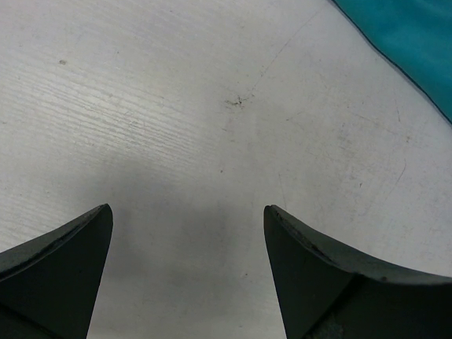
1. how far do I still have to push forward to be even with the teal cloth @ (403, 18)
Tell me briefly.
Looks like 6 inches.
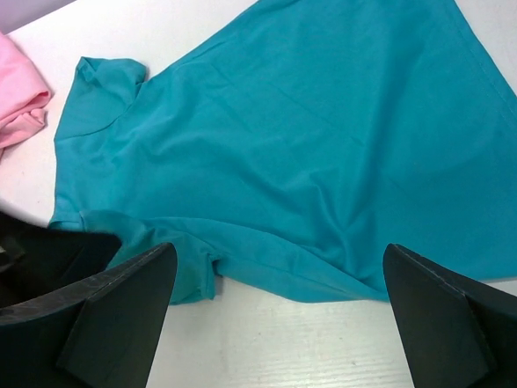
2. how far do I still have to push forward to be even with the teal cloth @ (340, 125)
Tell me briefly.
Looks like 9 inches.
